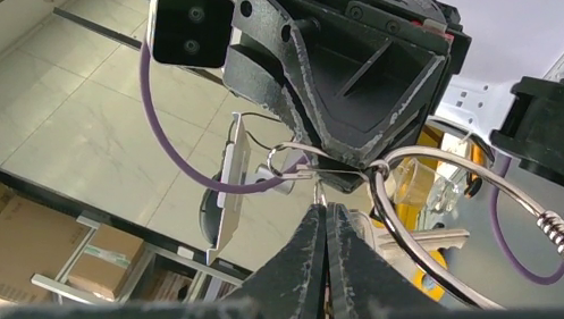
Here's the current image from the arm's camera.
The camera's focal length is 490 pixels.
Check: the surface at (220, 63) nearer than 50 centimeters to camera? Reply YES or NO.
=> YES
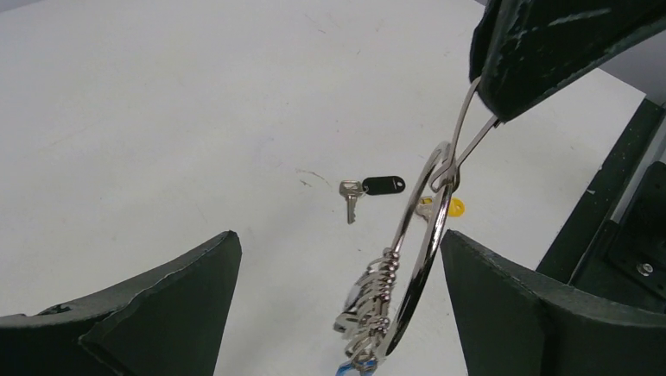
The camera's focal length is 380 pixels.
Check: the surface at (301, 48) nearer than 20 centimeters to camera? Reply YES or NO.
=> NO
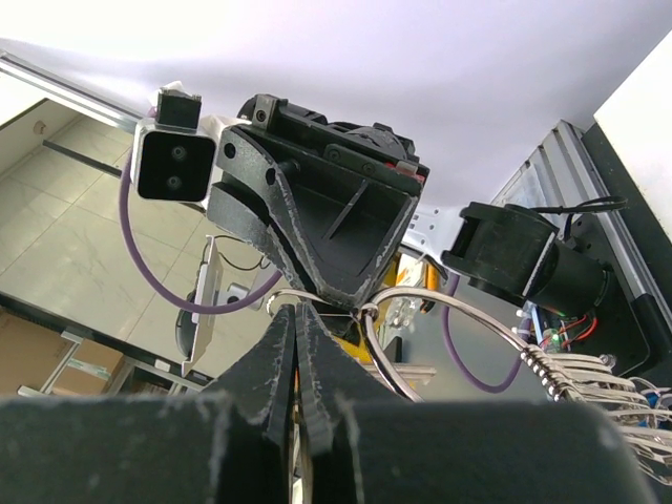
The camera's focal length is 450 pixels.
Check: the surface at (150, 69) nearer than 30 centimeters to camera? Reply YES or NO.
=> NO
